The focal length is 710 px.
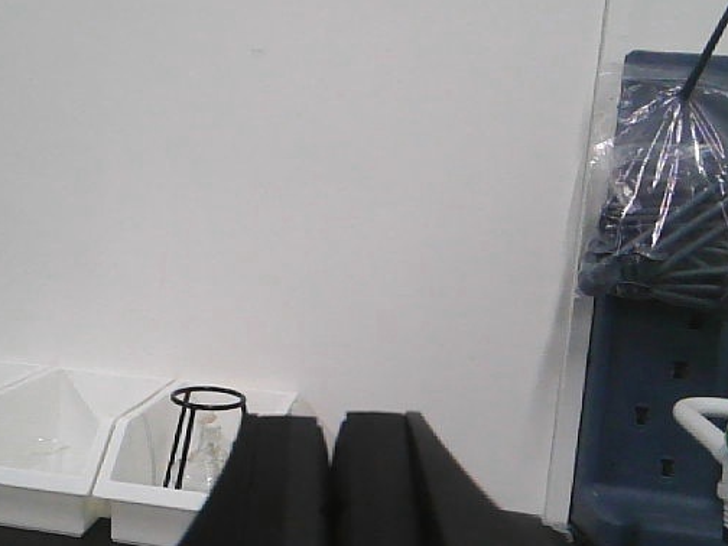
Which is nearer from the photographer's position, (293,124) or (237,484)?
(237,484)

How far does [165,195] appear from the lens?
0.885m

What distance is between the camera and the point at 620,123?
825mm

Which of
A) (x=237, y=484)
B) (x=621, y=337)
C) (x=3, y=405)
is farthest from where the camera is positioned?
(x=621, y=337)

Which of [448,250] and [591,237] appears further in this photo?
[448,250]

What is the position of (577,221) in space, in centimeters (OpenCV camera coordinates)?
(25.1, -6.0, 86.4)

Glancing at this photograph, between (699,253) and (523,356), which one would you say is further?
(523,356)

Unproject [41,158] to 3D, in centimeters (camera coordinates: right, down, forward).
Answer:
(-40.7, -14.5, 89.1)

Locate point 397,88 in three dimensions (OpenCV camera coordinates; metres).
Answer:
(0.040, -0.220, 0.863)

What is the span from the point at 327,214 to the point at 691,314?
1.410 feet

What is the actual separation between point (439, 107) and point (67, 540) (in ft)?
2.028

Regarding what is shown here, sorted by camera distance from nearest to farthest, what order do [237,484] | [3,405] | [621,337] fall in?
[237,484] → [3,405] → [621,337]

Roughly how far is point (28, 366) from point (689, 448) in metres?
0.808

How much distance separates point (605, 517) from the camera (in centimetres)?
77.6

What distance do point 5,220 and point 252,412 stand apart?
0.402 metres

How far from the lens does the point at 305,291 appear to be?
2.902 feet

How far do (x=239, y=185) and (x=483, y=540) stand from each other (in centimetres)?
82.6

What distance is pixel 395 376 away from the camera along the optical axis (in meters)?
0.887

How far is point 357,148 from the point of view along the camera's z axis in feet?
2.852

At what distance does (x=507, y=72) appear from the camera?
856mm

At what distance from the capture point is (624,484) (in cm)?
84.7

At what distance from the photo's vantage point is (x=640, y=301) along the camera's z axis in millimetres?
832

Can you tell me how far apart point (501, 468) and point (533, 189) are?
0.340 metres
